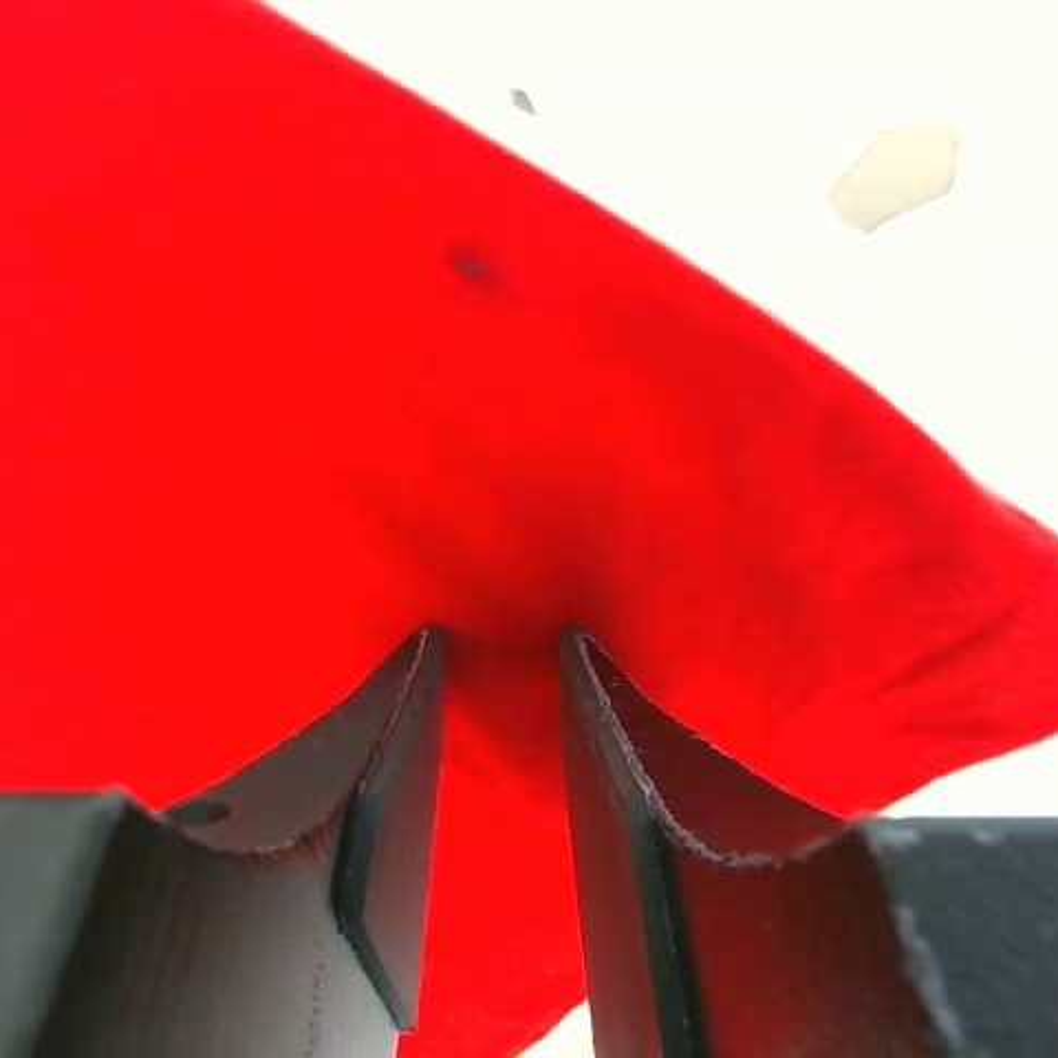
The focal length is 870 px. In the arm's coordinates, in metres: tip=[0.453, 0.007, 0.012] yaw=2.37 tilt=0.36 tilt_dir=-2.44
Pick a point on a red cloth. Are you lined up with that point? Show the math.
Red cloth: at (232, 375)
Going straight down, the gripper lands at: (498, 647)
Error right in the image ≈ -0.037 m
Error up in the image ≈ 0.049 m
Image right, in the arm's axes = (cos(yaw), sin(yaw)) = (cos(2.37), sin(2.37)) = (-0.717, 0.697)
Image up, in the arm's axes = (-sin(yaw), cos(yaw)) = (-0.697, -0.717)
Move = error right * image right + error up * image up = -0.037 * (-0.717, 0.697) + 0.049 * (-0.697, -0.717) = (-0.008, -0.061) m
Target = tip + move = (0.453, 0.007) + (-0.008, -0.061) = (0.445, -0.054) m
Length of the move = sqrt((-0.008)^2 + (-0.061)^2) = 0.062 m
Lined up (within 0.02 m)? 0.062 >= 0.02, so no
